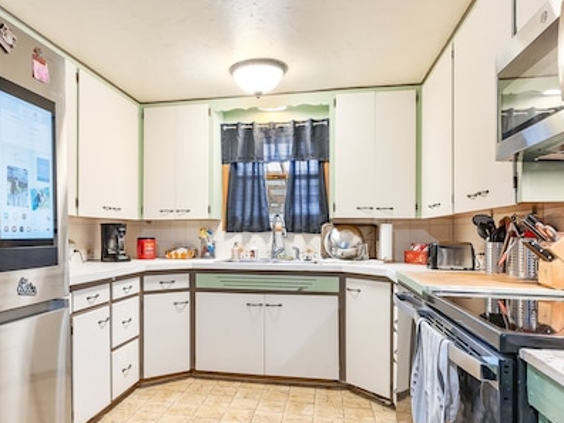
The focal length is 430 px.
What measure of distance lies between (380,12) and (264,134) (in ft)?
5.16

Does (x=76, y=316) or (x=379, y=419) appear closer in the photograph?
(x=76, y=316)

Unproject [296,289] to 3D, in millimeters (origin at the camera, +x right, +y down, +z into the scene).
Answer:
(92, 564, 3064)

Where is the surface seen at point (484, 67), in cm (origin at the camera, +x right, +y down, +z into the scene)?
(89, -63, 208)

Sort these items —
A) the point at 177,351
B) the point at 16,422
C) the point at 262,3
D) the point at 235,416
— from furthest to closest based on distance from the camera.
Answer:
the point at 177,351 → the point at 235,416 → the point at 262,3 → the point at 16,422

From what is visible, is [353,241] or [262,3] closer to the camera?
[262,3]

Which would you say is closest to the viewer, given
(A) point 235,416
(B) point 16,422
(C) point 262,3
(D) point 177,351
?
(B) point 16,422

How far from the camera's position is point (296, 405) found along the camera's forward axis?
2762 mm

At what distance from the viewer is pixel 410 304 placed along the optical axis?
1900 millimetres

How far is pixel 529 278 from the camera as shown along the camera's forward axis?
2.04 metres

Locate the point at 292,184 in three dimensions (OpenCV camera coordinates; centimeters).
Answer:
(7, -22, 369)

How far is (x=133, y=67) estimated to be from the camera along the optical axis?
114 inches

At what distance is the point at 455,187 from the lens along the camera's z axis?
8.22 feet

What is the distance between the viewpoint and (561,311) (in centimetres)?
135

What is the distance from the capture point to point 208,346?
3135 millimetres

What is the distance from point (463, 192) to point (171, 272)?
78.1 inches

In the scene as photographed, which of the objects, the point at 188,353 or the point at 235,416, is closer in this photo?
the point at 235,416

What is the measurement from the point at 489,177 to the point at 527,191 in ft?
0.87

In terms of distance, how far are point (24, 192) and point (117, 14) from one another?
1.30m

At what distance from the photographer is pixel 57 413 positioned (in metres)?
1.45

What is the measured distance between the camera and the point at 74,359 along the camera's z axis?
217 cm

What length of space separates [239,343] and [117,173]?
62.6 inches

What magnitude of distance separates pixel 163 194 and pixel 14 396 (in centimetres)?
244
